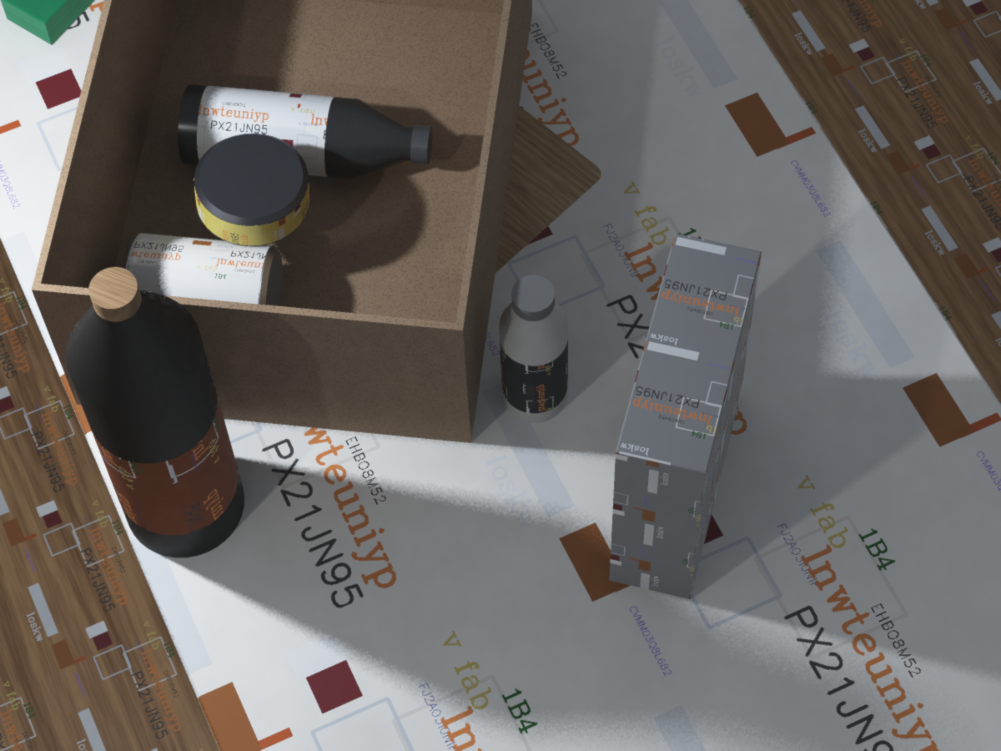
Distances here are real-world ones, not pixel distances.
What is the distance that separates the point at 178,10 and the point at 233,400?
38.9 centimetres

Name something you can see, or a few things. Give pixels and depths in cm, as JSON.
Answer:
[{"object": "box", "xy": [681, 415], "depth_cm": 148.7}]

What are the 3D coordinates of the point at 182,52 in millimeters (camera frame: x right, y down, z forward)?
(-261, -264, 1886)

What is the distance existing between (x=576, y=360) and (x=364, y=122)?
0.814 ft

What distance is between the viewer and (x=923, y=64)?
2.891 m

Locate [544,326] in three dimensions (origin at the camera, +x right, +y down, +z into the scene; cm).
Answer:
(3.1, -3.4, 161.4)

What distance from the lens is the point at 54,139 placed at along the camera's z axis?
1.852 meters

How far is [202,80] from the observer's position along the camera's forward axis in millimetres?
1872

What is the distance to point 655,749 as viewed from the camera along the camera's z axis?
1.597 m

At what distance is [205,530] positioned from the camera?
1646mm

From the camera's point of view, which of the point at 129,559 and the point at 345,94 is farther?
the point at 129,559

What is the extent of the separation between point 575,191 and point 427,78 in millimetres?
161

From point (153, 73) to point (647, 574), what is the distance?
0.588 meters

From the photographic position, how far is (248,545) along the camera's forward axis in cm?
167.8

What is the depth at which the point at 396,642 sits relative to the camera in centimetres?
163.9

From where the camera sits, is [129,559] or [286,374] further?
[129,559]

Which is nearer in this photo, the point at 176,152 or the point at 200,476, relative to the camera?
the point at 200,476

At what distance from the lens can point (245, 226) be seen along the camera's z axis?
169.5 cm
